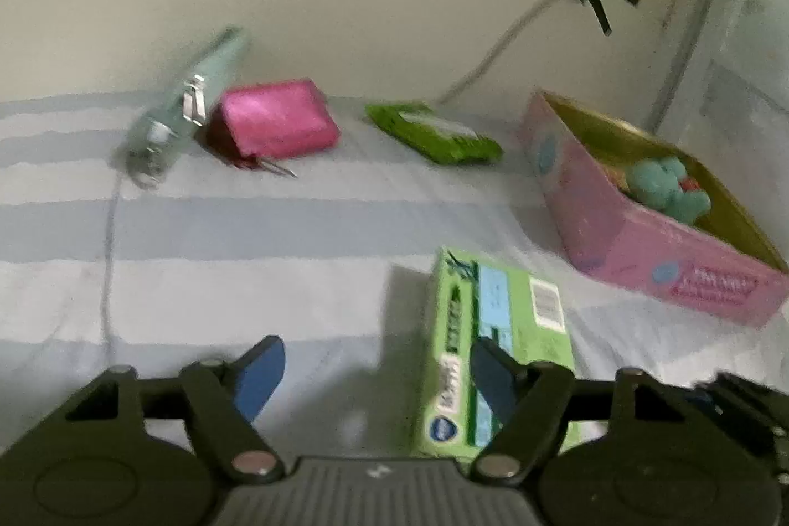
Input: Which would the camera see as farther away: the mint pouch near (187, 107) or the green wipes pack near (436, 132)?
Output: green wipes pack
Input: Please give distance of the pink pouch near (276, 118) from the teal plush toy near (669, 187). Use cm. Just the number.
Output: 42.5
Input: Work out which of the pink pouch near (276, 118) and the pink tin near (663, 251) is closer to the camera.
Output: pink tin
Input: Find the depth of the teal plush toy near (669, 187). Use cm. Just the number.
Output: 38.5
